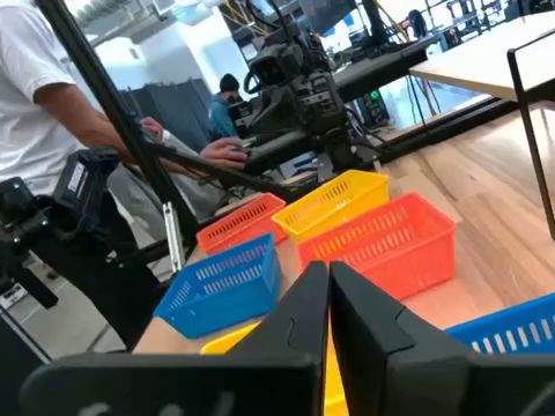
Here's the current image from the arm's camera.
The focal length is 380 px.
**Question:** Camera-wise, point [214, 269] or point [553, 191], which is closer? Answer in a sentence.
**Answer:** The closer one is point [553, 191].

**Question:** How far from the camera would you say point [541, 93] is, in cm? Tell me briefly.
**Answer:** Maybe 28.3 centimeters.

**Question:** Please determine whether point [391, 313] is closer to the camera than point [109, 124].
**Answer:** yes

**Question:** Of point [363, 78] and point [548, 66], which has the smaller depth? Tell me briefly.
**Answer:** Closer: point [548, 66]

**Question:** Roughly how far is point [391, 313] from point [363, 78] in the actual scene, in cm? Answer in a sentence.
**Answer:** I get 103.2 centimeters.

